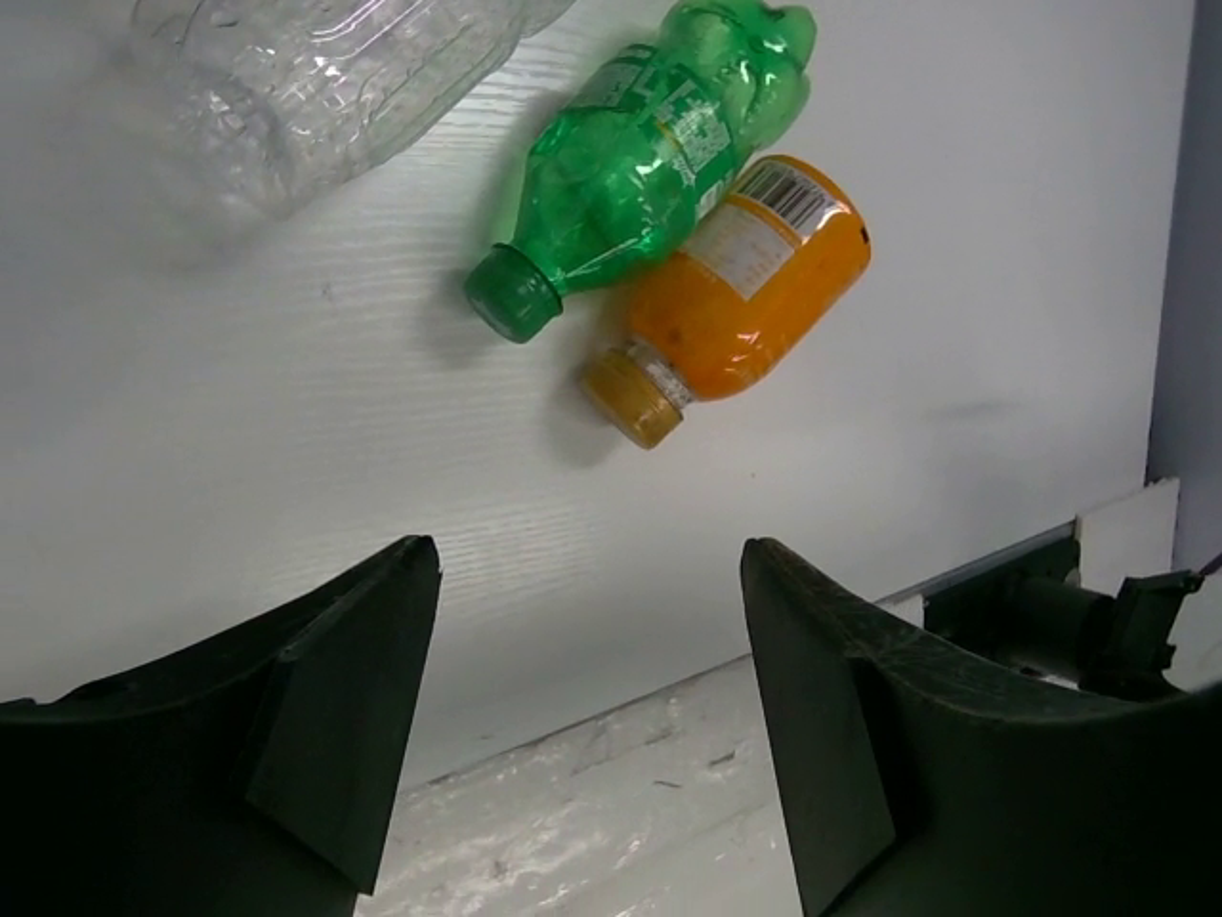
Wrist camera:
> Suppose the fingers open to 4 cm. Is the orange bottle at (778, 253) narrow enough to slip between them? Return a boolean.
false
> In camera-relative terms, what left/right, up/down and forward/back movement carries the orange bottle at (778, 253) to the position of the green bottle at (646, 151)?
left 4.9 cm, up 2.5 cm, back 2.7 cm
